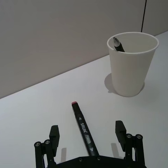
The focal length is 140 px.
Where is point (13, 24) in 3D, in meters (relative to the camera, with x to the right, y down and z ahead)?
(-0.140, -0.119, 0.267)

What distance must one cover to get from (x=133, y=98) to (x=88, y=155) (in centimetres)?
14.4

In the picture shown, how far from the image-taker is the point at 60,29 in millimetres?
321

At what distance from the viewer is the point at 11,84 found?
32.9 centimetres

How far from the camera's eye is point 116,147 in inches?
8.68

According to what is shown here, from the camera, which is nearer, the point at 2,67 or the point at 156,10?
the point at 2,67

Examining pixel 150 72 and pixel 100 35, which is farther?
pixel 100 35

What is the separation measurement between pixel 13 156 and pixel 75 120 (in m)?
0.117

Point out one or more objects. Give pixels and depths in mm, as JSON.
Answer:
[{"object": "cup", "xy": [132, 66], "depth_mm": 232}, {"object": "pen", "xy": [83, 126], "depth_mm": 237}]

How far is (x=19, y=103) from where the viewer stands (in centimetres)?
29.2

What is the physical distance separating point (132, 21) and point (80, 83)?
0.260 metres

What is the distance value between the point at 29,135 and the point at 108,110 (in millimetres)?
153

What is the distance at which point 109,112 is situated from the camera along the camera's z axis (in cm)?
26.8

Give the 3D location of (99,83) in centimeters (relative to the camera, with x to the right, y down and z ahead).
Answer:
(3.8, -0.1, 33.2)

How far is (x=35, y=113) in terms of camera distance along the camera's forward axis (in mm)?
274

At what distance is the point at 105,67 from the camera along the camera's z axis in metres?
0.380

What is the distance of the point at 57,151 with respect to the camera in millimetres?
227

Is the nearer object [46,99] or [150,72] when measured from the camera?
[46,99]
